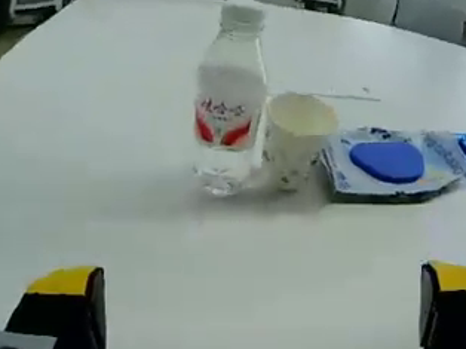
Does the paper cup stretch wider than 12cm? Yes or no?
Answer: no
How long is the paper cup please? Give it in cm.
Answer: 9.4
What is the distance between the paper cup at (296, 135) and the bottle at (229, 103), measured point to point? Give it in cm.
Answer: 7.2
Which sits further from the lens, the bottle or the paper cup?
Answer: paper cup
